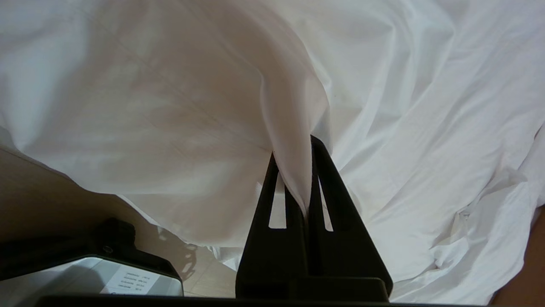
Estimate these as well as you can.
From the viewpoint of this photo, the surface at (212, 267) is 41.3 inches away.
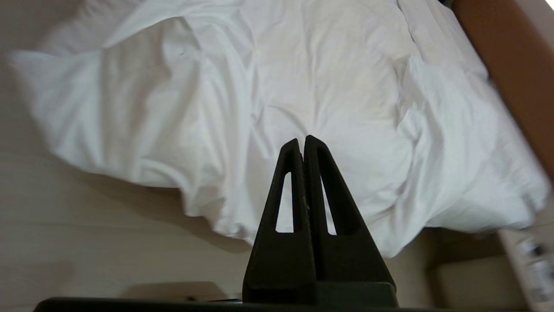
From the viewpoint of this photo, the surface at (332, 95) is 28.0 inches away.
